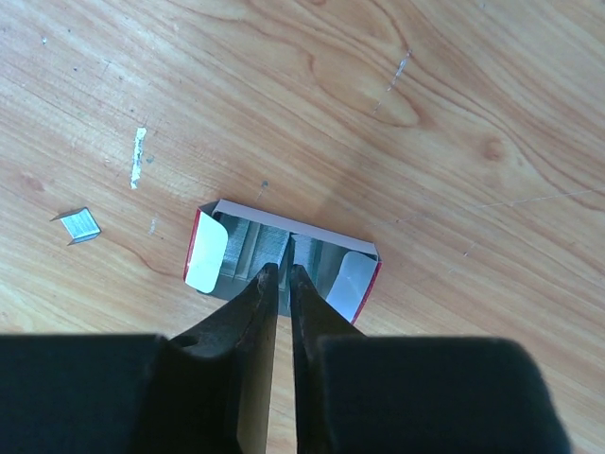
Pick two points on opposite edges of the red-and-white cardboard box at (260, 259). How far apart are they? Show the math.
Real size ≈ 7.3 cm
Edges: (191, 240), (368, 291)
Size in pixels = sqrt((368 - 191)^2 + (291 - 240)^2) = 184 px
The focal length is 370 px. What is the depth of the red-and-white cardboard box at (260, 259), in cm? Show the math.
Distance = focal length * real size / size in pixels = 370 * 7.3 / 184 = 14.7 cm
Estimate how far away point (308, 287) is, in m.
0.117
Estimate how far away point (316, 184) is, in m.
0.147
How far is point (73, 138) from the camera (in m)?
0.141
